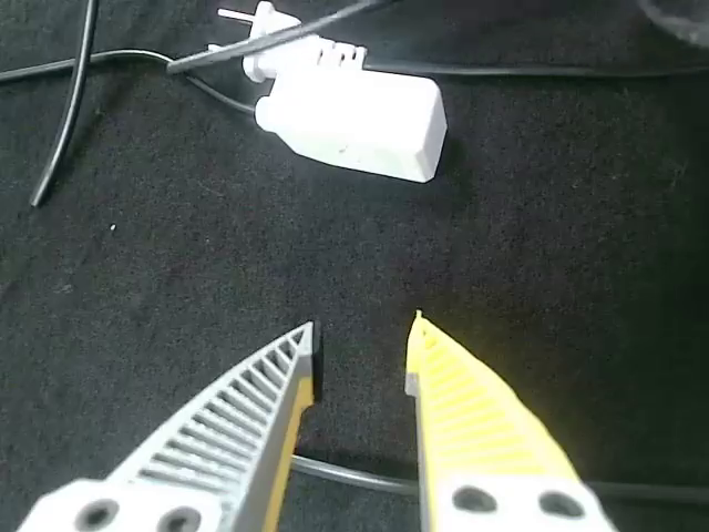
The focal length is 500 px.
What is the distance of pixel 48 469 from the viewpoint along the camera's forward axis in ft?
0.777

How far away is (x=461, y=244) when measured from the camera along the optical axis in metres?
0.195

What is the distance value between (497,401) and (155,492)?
0.072m

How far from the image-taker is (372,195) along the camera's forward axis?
0.684ft

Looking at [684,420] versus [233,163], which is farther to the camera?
[233,163]

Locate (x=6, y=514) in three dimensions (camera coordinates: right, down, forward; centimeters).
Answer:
(-16.8, 12.2, 24.1)

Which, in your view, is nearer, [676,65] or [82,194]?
[676,65]

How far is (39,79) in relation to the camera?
0.278 metres

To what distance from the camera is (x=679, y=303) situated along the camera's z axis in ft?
0.560

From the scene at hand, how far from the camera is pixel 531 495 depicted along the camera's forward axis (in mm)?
87

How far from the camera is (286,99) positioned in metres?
0.191

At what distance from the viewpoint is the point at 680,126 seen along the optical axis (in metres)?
0.179

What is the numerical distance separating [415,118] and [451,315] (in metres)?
0.074

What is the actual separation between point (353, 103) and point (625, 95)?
0.330ft

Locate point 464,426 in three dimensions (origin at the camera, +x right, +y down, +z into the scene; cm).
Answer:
(2.4, 3.5, 10.8)

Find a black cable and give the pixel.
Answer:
[355,474]

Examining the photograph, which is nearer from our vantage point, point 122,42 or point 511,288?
point 511,288

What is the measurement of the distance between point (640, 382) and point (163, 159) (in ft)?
0.729
